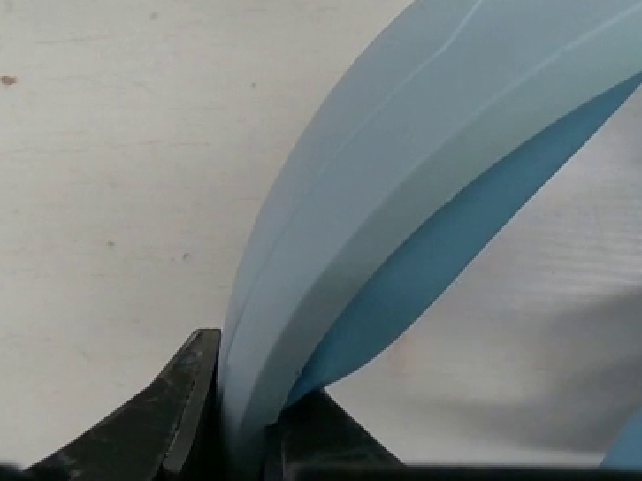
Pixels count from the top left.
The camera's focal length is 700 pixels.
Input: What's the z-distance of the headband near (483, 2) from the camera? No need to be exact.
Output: 9 cm
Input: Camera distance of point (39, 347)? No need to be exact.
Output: 31 cm
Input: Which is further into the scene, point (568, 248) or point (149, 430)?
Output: point (568, 248)
